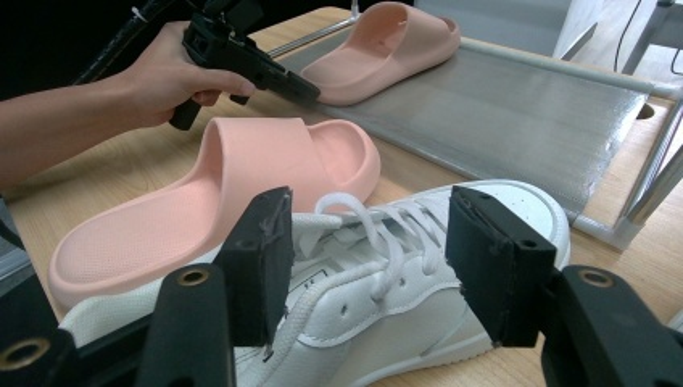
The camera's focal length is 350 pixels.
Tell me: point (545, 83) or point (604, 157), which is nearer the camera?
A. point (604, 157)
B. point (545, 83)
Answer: A. point (604, 157)
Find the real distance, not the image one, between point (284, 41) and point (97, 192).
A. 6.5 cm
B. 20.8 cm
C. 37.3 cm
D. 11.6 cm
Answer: C. 37.3 cm
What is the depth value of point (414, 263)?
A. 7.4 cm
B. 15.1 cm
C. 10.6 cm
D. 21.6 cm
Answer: B. 15.1 cm
